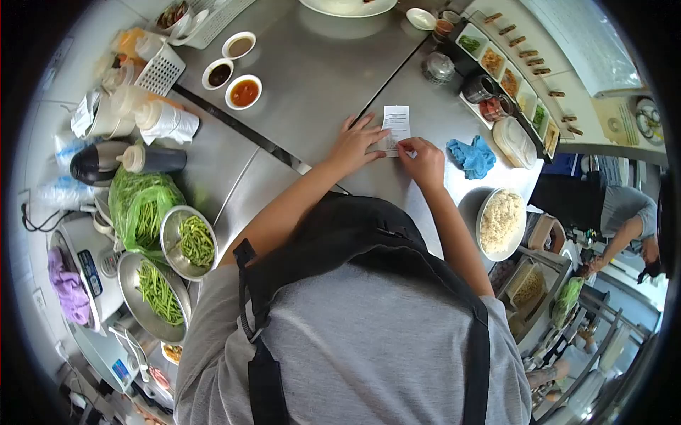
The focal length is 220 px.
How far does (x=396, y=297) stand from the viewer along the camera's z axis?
0.182 metres

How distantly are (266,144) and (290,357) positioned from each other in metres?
0.420

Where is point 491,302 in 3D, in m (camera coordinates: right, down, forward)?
(0.236, 0.127, 0.267)

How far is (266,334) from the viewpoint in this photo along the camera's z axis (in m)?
0.155

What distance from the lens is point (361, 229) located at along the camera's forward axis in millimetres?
280

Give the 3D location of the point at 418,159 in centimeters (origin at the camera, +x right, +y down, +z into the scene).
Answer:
(14.4, -11.9, 38.3)

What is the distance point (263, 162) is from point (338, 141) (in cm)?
16.7

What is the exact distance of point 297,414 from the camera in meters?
0.106

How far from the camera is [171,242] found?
409 mm

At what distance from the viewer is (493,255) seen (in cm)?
48.6

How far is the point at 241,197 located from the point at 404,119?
406mm

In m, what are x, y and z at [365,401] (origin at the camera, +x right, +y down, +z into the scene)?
(0.017, 0.132, 0.119)

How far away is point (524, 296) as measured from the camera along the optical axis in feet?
2.947

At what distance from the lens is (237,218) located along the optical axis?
456 millimetres

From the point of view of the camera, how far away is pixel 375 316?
0.562ft
